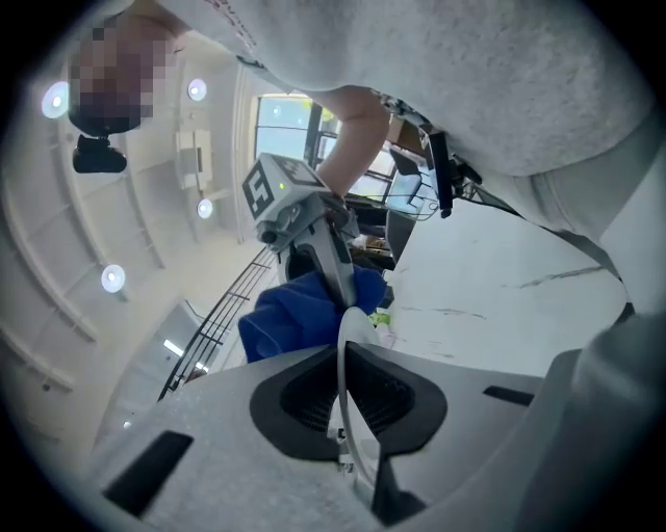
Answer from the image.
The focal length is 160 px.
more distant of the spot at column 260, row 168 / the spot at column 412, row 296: spot at column 412, row 296
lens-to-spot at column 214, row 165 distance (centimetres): 375.8
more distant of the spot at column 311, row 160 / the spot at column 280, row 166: spot at column 311, row 160
